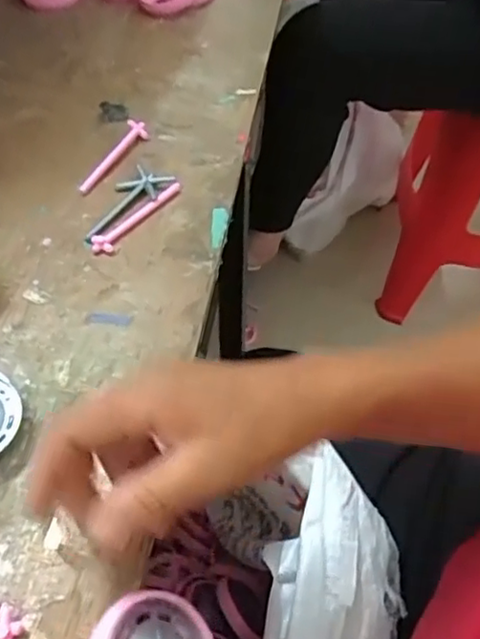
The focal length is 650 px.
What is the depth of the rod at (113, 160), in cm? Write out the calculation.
Edges: (78, 188), (146, 127)
Real size ≈ 7.0 cm
Size in pixels = sqrt((146 - 78)^2 + (188 - 127)^2) = 91 px
Distance = focal length * real size / size in pixels = 650 * 7.0 / 91 = 50.0 cm
